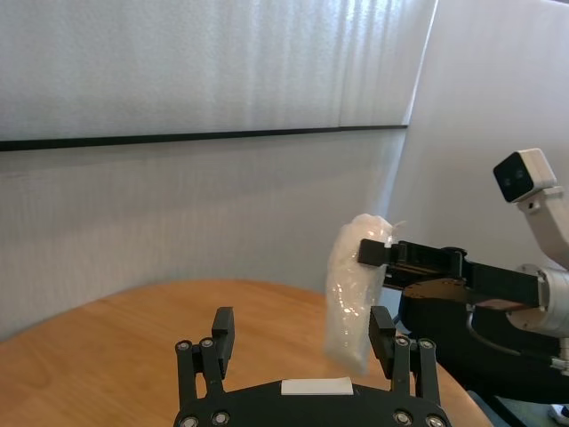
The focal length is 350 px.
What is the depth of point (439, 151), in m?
1.181
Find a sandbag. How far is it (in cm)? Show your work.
Location: (355, 298)
Edges: (327, 286), (379, 297)
Apparent size = sqrt((379 - 327)**2 + (297 - 286)**2) = 53 px
Physical size ~ 4.1 cm
Depth = focal length * physical size / apparent size = 350 * 4.1 / 53 = 27.1 cm
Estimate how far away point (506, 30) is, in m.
1.017
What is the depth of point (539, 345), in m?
0.964
